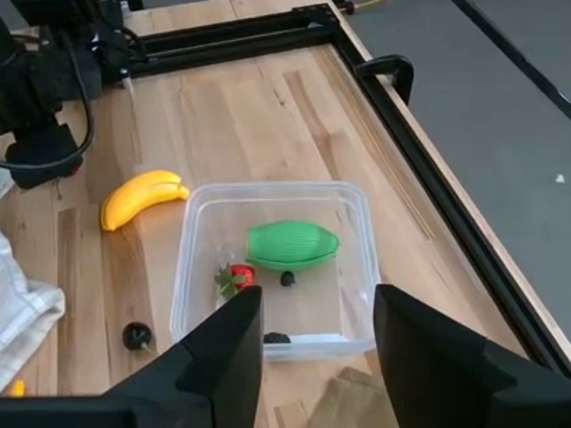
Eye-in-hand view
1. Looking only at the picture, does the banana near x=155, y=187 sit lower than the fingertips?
No.
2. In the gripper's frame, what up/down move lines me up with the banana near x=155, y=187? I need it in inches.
You'd move 2.9 in down.
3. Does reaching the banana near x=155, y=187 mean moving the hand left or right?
The banana near x=155, y=187? left.
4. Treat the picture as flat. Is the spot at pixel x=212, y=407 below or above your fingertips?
The spot at pixel x=212, y=407 appears below the fingertips in the picture.
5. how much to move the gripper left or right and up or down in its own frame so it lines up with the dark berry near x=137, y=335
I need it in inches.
Go 5.5 in left and 6.8 in down.
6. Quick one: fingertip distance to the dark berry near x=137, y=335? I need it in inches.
roughly 12.9 in
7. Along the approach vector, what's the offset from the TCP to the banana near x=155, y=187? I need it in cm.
37.1 cm along the approach axis.
